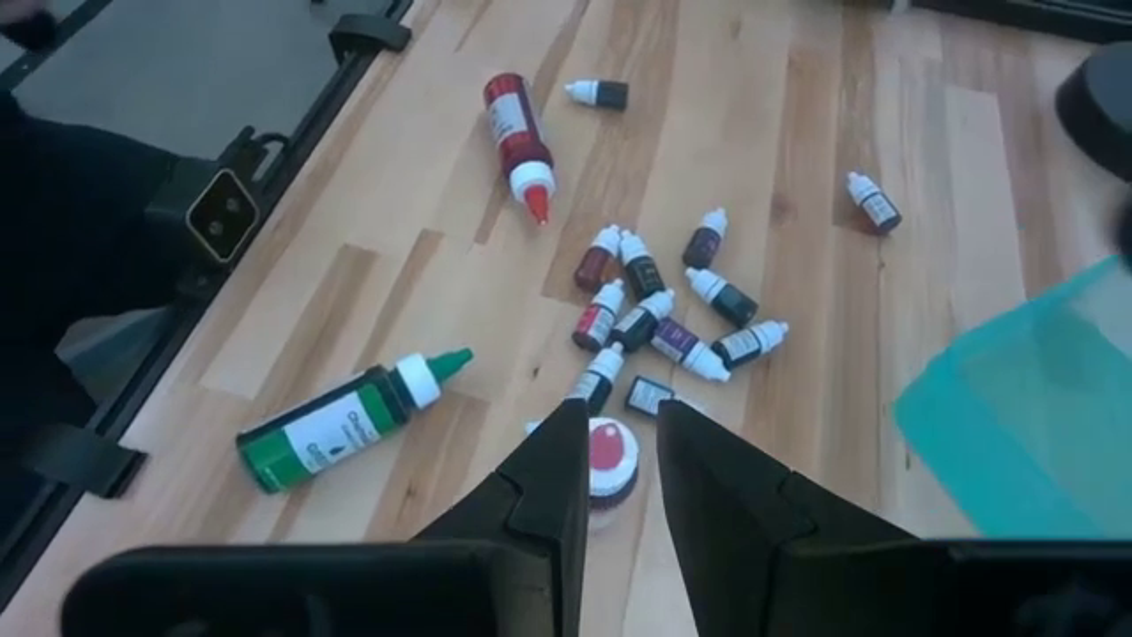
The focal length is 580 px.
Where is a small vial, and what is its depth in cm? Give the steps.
Pixel: (720, 294)
Edges: (686, 270), (750, 318)
Apparent span = √((750 − 686)² + (318 − 270)²) = 80 px
Actual span ≈ 4.8 cm
Depth = focal length × actual span / apparent span = 580 × 4.8 / 80 = 34.8 cm
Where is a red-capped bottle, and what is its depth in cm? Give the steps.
Pixel: (517, 130)
Edges: (500, 156), (544, 141)
Apparent span = √((544 − 500)² + (156 − 141)²) = 46 px
Actual span ≈ 3.0 cm
Depth = focal length × actual span / apparent span = 580 × 3.0 / 46 = 37.8 cm
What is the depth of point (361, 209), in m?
0.38
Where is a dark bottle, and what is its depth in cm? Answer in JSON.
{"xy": [639, 262], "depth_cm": 35.2}
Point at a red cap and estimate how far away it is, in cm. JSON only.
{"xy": [536, 197], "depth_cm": 36.4}
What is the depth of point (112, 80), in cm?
155.9
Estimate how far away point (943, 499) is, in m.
0.31
